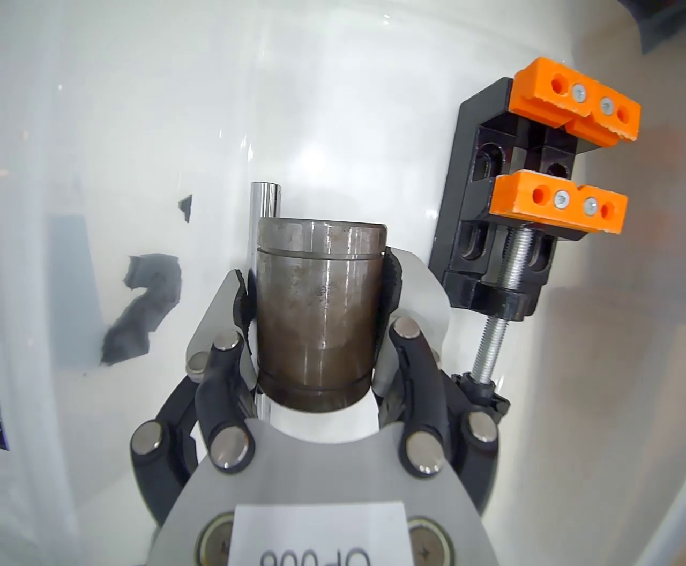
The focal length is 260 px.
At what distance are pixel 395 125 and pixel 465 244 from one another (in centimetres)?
7.0

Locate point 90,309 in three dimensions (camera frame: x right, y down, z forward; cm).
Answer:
(-12.6, 1.9, 13.0)

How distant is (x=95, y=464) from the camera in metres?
0.145

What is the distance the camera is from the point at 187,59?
4.53 inches

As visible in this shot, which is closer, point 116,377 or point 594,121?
point 594,121

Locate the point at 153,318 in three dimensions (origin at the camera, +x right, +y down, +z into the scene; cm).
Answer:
(-9.5, 2.4, 13.4)

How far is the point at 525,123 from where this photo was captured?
110mm

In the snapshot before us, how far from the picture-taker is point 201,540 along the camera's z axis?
4.7cm

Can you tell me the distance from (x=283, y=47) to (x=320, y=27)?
21 millimetres

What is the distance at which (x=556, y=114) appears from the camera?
10.0cm

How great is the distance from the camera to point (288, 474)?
5.5cm

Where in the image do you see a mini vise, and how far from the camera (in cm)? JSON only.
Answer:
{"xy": [530, 214], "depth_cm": 9.4}

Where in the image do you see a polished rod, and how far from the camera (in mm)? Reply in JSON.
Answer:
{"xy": [265, 209], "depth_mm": 122}

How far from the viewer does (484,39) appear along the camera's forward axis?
0.127 meters

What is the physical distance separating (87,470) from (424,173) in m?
0.265

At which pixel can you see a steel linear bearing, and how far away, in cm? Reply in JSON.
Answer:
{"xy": [316, 311], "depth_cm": 9.0}

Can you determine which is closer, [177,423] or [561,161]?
[177,423]

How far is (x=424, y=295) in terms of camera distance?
9.4cm

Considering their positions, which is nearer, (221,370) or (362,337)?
(221,370)

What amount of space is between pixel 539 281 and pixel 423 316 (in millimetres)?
78
